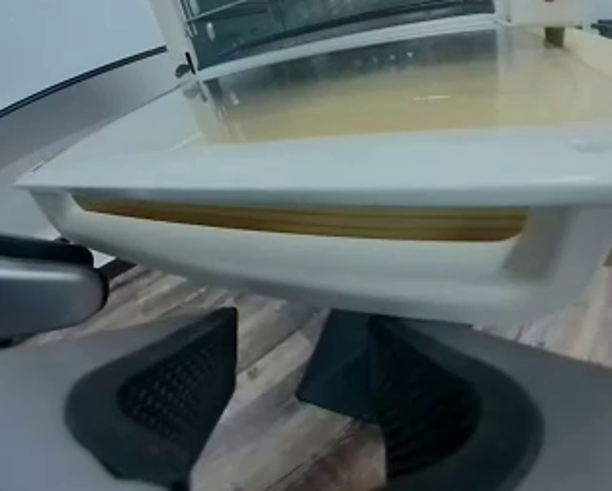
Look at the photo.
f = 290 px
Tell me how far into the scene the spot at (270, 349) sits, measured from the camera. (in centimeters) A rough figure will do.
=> approximately 88 cm
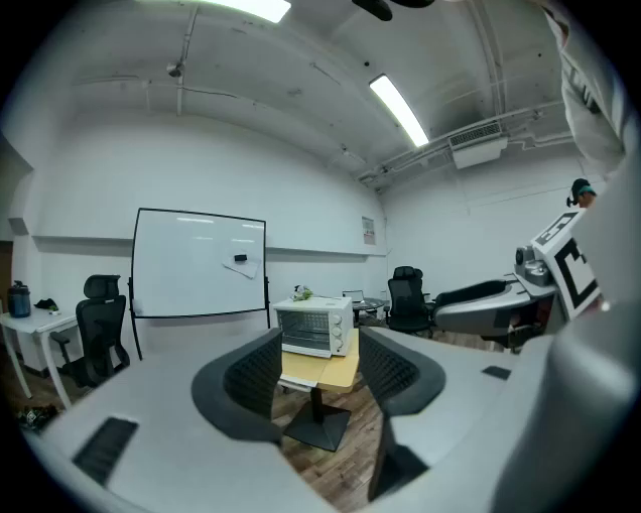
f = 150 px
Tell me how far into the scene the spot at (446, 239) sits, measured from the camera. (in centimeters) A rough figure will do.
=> approximately 232 cm
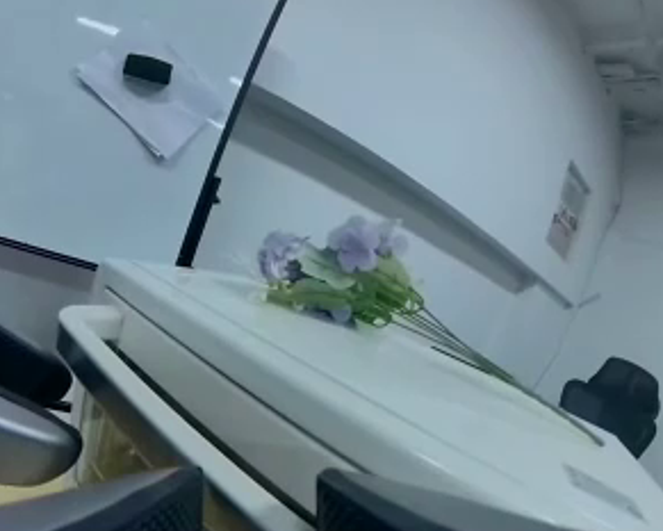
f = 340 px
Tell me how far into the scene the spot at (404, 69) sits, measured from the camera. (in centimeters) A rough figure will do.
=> approximately 124 cm
